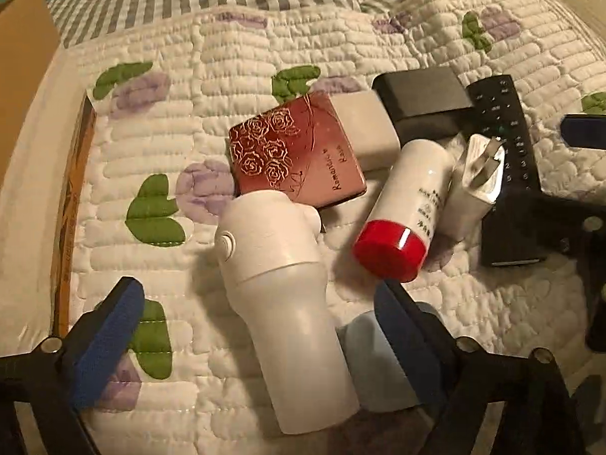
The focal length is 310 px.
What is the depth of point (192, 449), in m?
0.10
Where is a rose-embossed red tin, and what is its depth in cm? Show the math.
Pixel: (296, 153)
Edges: (235, 184), (347, 138)
Size in the image = sqrt((347 - 235)^2 + (184 - 138)^2) = 121 px
True size: about 6.8 cm
Distance from the camera = focal length * true size / size in the image = 310 * 6.8 / 121 = 17.4 cm
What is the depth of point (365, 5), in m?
0.27
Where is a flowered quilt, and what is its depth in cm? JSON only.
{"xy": [220, 52], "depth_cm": 21.3}
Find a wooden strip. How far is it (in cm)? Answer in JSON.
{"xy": [75, 203], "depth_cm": 15.8}
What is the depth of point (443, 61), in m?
0.21
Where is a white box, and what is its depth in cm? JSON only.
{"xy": [366, 125], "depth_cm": 17.5}
